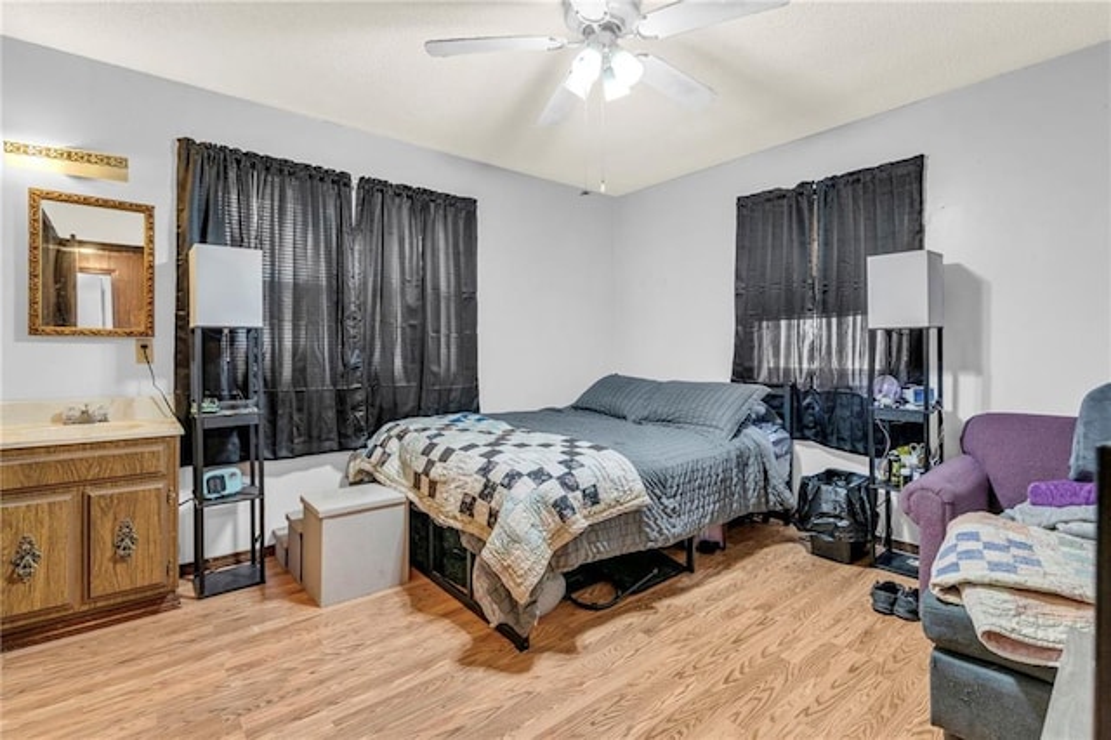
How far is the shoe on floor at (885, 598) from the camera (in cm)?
250.0
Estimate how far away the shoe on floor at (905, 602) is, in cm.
242.8
